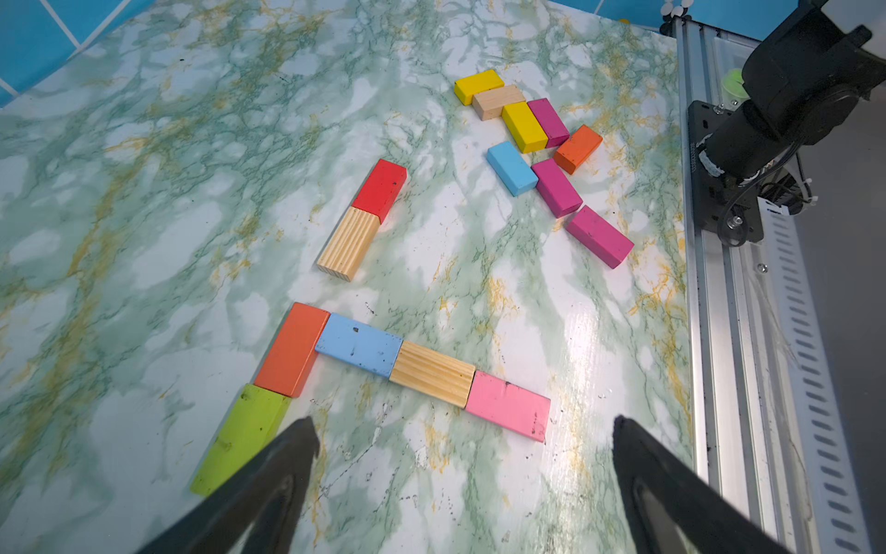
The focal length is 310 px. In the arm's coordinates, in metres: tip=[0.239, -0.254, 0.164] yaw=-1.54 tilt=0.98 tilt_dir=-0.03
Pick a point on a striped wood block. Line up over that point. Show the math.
Striped wood block: pixel (432, 374)
Going straight down, the gripper lands at: (439, 440)
Offset right in the picture ≈ -0.007 m
Offset up in the picture ≈ 0.041 m
Picture right, in the arm's axes = (cos(yaw), sin(yaw)) = (cos(-1.54), sin(-1.54)) = (0.031, -1.000)
Picture up, in the arm's axes = (-sin(yaw), cos(yaw)) = (1.000, 0.031)
Move = offset right * picture right + offset up * picture up = -0.007 * (0.031, -1.000) + 0.041 * (1.000, 0.031) = (0.041, 0.008) m
Goal = tip + move = (0.239, -0.254) + (0.041, 0.008) = (0.280, -0.246) m
Distance to move = sqrt(0.041^2 + 0.008^2) = 0.042 m
Lined up to begin with (within 0.02 m)? 0.042 >= 0.02, so no
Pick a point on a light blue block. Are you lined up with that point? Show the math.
Light blue block: pixel (360, 351)
Going straight down, the gripper lands at: (439, 440)
Offset right in the picture ≈ -0.061 m
Offset up in the picture ≈ 0.055 m
Picture right, in the arm's axes = (cos(yaw), sin(yaw)) = (cos(-1.54), sin(-1.54)) = (0.031, -1.000)
Picture up, in the arm's axes = (-sin(yaw), cos(yaw)) = (1.000, 0.031)
Move = offset right * picture right + offset up * picture up = -0.061 * (0.031, -1.000) + 0.055 * (1.000, 0.031) = (0.053, 0.063) m
Goal = tip + move = (0.239, -0.254) + (0.053, 0.063) = (0.292, -0.191) m
Distance to move = sqrt(0.053^2 + 0.063^2) = 0.082 m
Lined up (within 0.02 m)? 0.082 >= 0.02, so no
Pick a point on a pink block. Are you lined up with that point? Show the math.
Pink block: pixel (509, 404)
Going straight down, the gripper lands at: (439, 440)
Offset right in the picture ≈ 0.050 m
Offset up in the picture ≈ 0.021 m
Picture right, in the arm's axes = (cos(yaw), sin(yaw)) = (cos(-1.54), sin(-1.54)) = (0.031, -1.000)
Picture up, in the arm's axes = (-sin(yaw), cos(yaw)) = (1.000, 0.031)
Move = offset right * picture right + offset up * picture up = 0.050 * (0.031, -1.000) + 0.021 * (1.000, 0.031) = (0.023, -0.049) m
Goal = tip + move = (0.239, -0.254) + (0.023, -0.049) = (0.262, -0.303) m
Distance to move = sqrt(0.023^2 + (-0.049)^2) = 0.054 m
Lined up (within 0.02 m)? 0.054 >= 0.02, so no
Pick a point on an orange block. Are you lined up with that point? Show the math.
Orange block: pixel (293, 348)
Going straight down, the gripper lands at: (439, 440)
Offset right in the picture ≈ -0.110 m
Offset up in the picture ≈ 0.055 m
Picture right, in the arm's axes = (cos(yaw), sin(yaw)) = (cos(-1.54), sin(-1.54)) = (0.031, -1.000)
Picture up, in the arm's axes = (-sin(yaw), cos(yaw)) = (1.000, 0.031)
Move = offset right * picture right + offset up * picture up = -0.110 * (0.031, -1.000) + 0.055 * (1.000, 0.031) = (0.052, 0.112) m
Goal = tip + move = (0.239, -0.254) + (0.052, 0.112) = (0.291, -0.142) m
Distance to move = sqrt(0.052^2 + 0.112^2) = 0.123 m
Lined up (within 0.02 m)? 0.123 >= 0.02, so no
